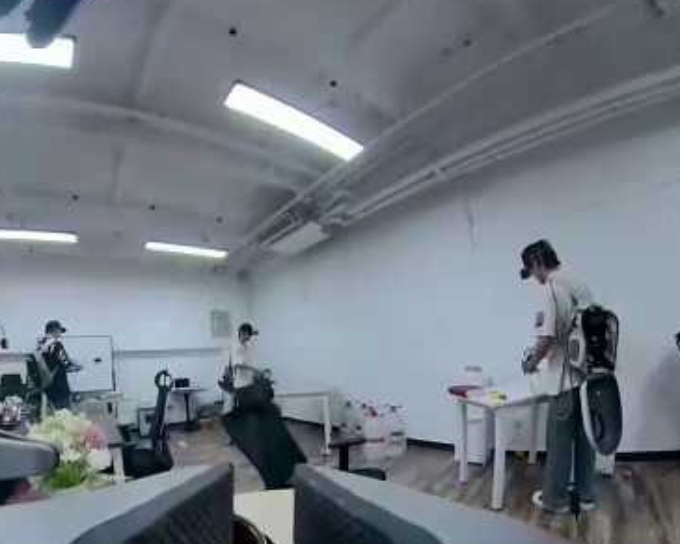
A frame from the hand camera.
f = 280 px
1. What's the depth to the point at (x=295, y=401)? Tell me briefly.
Estimated at 4.69 m.
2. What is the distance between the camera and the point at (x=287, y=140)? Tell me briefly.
That's 3.41 m.
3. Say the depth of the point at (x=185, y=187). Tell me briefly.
It's 3.51 m away.
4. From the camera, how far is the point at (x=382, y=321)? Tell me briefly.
Somewhere near 3.73 m.
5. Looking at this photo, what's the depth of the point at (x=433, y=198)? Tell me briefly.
Around 3.57 m.
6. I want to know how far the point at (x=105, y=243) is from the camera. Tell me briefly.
Roughly 3.76 m from the viewpoint.
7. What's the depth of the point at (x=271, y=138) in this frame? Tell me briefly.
About 3.30 m from the camera.
